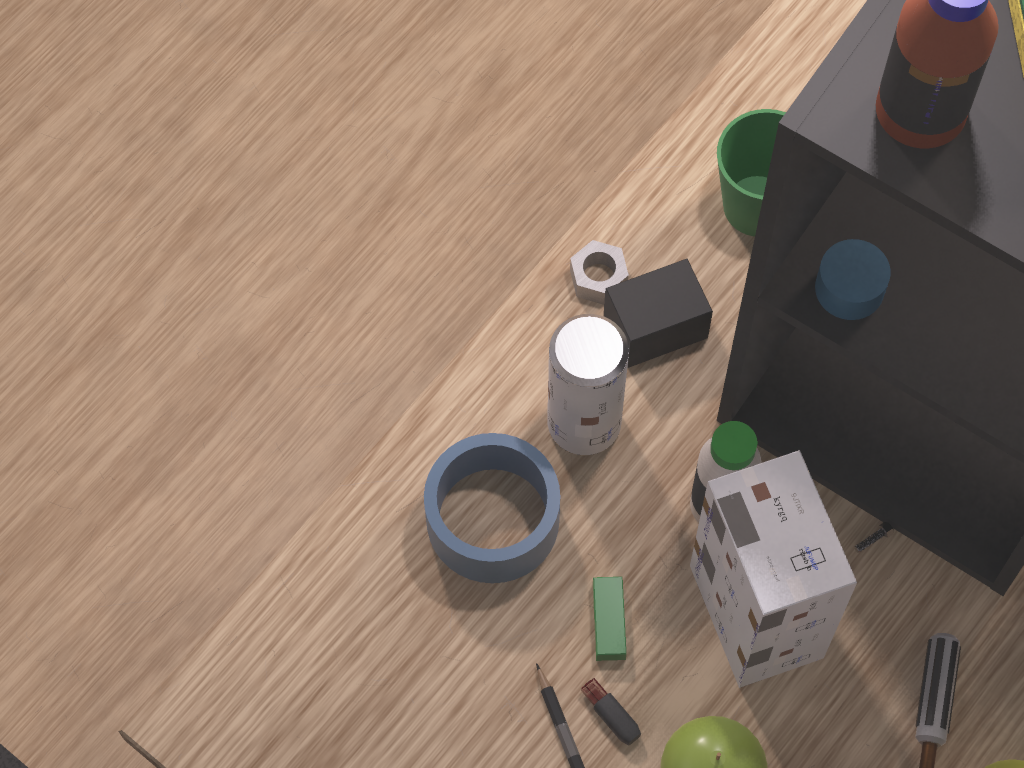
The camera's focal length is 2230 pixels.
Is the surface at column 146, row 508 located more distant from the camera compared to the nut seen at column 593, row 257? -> yes
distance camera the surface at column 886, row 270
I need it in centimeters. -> The depth is 138 centimeters.
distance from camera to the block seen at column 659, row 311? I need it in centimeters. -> The camera is 158 centimeters from the block seen at column 659, row 311.
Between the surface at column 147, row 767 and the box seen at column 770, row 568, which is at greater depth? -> That's the surface at column 147, row 767.
